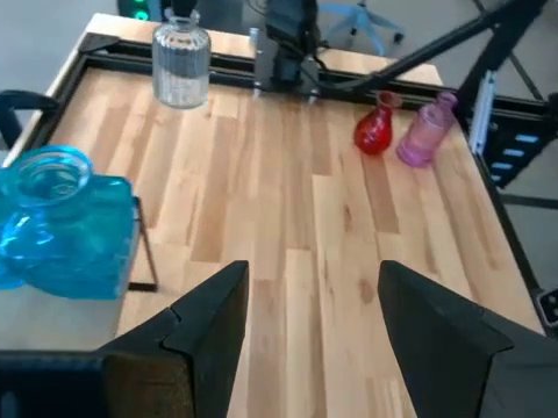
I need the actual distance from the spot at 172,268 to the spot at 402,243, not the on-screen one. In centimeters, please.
33.2 centimeters.
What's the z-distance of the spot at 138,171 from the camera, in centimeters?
56.7 centimeters.
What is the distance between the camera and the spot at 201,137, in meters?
0.630 meters.
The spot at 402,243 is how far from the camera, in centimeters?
56.2 centimeters.
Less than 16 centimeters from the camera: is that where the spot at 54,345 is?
No.
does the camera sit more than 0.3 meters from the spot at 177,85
Yes.
